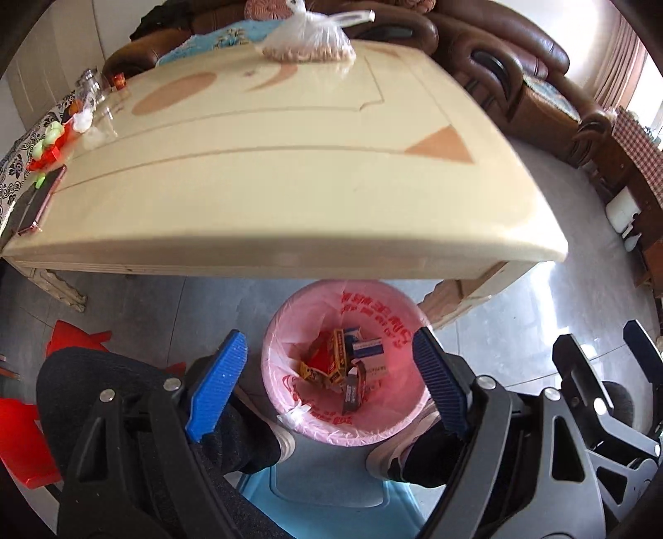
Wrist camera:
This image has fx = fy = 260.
[request] is pixel 315,130 nearer to camera compared to pixel 465,76
[reply] Yes
[request] is pixel 163,327 nearer to camera compared to pixel 356,105
[reply] No
[request] is pixel 448,156 nearer to camera compared to pixel 420,452
[reply] Yes
[request] Quick one: depth of pixel 453,398?
[reply] Close to 2.8 in.
[request] Estimate the real-world distance between pixel 465,76 and pixel 420,452.
[reply] About 59.1 in, straight-line.
[request] What is the distance between pixel 453,398 and pixel 356,105, measured point to point?
[reply] Roughly 14.5 in.
[request] Between pixel 315,130 and pixel 448,156, how far is it?
[reply] Roughly 6.5 in in a straight line.
